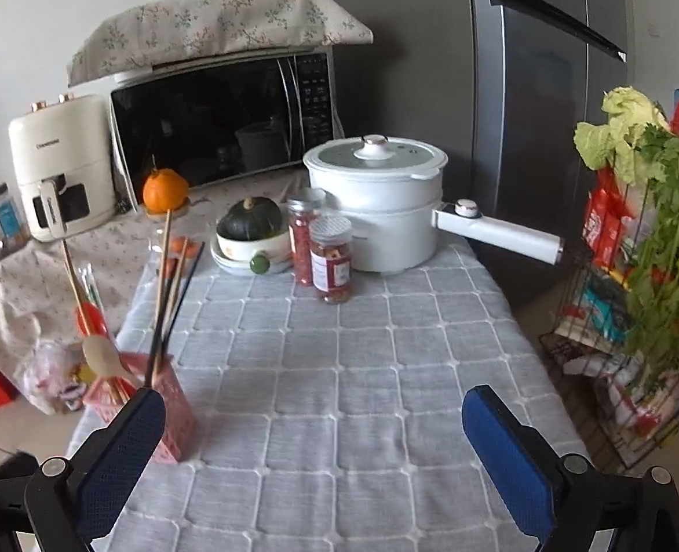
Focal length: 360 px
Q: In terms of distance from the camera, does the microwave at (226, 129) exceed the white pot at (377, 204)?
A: Yes
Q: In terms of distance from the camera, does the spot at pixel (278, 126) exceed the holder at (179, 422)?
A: Yes
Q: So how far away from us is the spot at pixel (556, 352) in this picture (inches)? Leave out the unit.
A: 20.9
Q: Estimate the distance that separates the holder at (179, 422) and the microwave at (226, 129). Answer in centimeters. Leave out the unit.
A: 53.9
